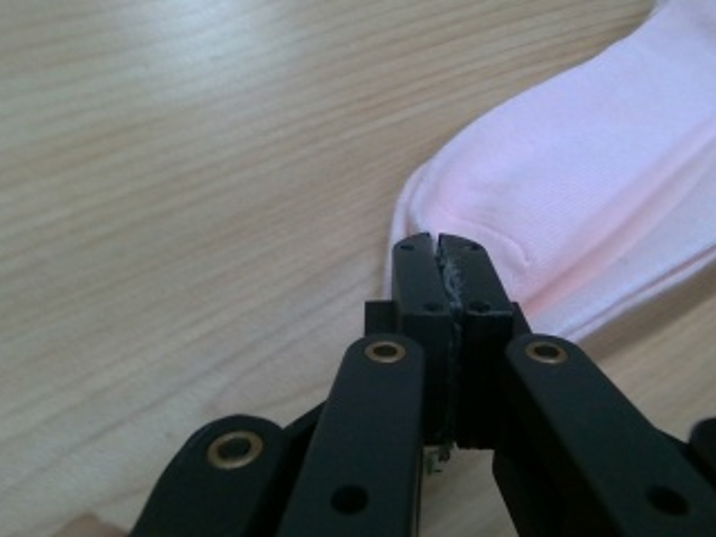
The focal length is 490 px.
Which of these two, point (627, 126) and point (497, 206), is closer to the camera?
point (497, 206)

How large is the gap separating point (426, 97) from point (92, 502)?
5.16 inches

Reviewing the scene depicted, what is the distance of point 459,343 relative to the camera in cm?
8.1

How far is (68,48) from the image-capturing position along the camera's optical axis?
0.470 feet

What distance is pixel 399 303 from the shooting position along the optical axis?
83mm

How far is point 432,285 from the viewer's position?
0.086 metres

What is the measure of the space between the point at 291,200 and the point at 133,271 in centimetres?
4.1

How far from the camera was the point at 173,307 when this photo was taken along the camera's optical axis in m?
0.111

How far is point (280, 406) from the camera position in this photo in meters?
0.103

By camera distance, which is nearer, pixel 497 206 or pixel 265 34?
pixel 497 206

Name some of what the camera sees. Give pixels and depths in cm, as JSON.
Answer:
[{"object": "pink sock", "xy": [629, 168], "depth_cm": 12.7}]

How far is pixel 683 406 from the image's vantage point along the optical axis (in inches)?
4.31

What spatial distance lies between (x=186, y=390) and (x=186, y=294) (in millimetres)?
22

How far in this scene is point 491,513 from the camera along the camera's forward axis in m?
0.096

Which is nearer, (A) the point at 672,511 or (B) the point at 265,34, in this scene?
(A) the point at 672,511

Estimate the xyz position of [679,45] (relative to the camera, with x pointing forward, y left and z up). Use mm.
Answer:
(159, -110, 77)

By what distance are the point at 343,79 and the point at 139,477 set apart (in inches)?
4.61

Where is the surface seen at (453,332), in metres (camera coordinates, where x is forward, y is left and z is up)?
(0.081, -0.016, -0.011)
